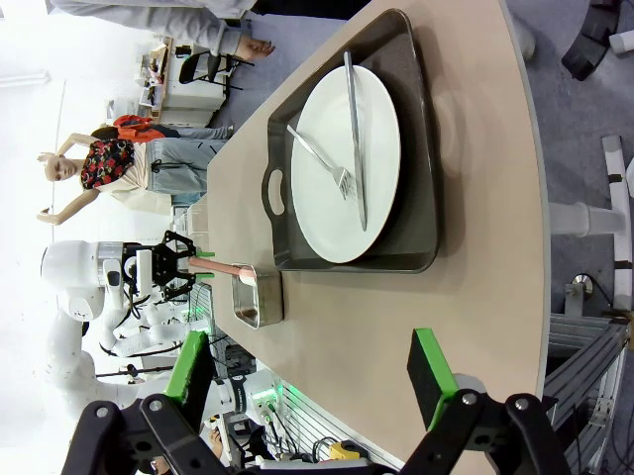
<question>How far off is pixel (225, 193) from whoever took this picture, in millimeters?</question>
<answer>1044 millimeters</answer>
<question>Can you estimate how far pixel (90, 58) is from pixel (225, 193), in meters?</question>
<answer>4.346 meters</answer>
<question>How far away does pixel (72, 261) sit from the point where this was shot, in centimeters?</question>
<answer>54.5 centimeters</answer>
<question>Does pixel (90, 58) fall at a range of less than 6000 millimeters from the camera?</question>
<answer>yep</answer>
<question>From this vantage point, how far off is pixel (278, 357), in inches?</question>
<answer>28.7 inches</answer>
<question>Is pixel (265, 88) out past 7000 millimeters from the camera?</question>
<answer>nope</answer>
